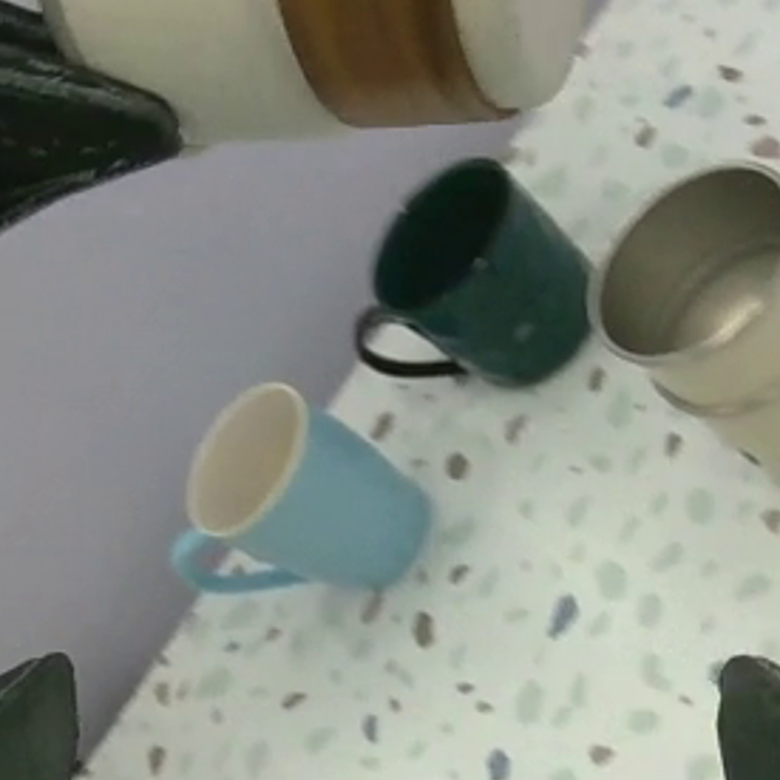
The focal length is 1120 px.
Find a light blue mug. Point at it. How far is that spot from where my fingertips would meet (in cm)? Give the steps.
Where the fingertips would meet: pixel (394, 685), depth ≈ 14.9 cm
Light blue mug: pixel (285, 489), depth ≈ 51.4 cm
Ahead = object depth - fingertip depth = 51.4 - 14.9 = 36.5 cm
Right of the fingertips ≈ -5.4 cm
Down from the fingertips ≈ -4.6 cm
Distance = sqrt(ahead^2 + right^2 + down^2) = sqrt(36.5^2 + (-5.4)^2 + (-4.6)^2) = 37.2 cm
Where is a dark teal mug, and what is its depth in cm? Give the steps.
Position in the image: (480, 276)
Opposite edges: (468, 373), (485, 161)
Apparent size = sqrt((485 - 468)^2 + (373 - 161)^2) = 213 px
Physical size ≈ 10.3 cm
Distance from the camera = focal length * physical size / apparent size = 1120 * 10.3 / 213 = 54.2 cm
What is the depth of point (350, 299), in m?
0.717
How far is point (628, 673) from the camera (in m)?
0.471
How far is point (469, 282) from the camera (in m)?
0.511
